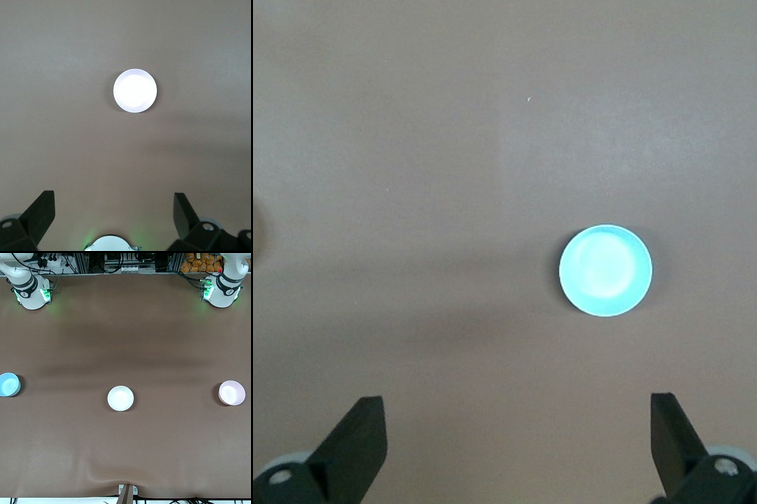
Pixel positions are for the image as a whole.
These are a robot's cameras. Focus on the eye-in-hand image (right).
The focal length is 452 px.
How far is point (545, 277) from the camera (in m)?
0.622
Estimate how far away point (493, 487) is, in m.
0.653
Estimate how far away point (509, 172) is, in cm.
60.7
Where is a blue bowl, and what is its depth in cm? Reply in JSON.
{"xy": [605, 270], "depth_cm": 61.1}
